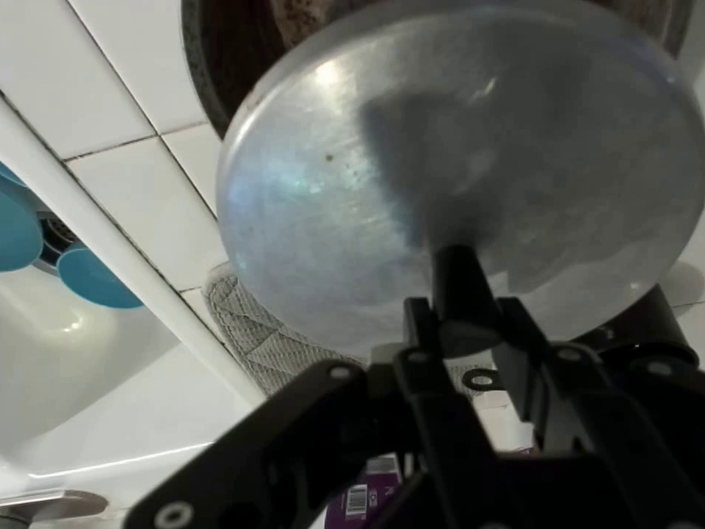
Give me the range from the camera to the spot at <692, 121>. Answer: 13.8 centimeters.
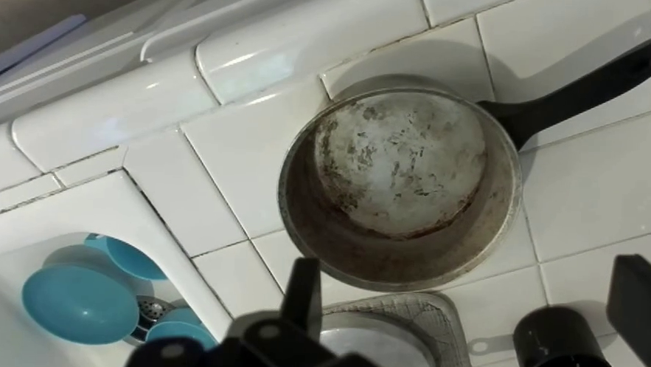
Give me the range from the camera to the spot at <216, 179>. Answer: 42.6 centimeters.
